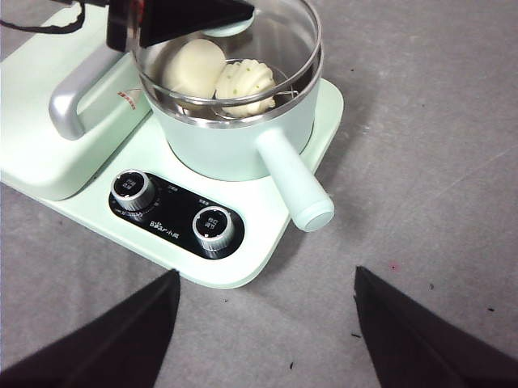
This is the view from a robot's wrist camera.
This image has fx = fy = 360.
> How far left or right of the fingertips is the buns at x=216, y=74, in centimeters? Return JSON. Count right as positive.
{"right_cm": -4.5}
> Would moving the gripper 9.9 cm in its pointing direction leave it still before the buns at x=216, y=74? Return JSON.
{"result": true}
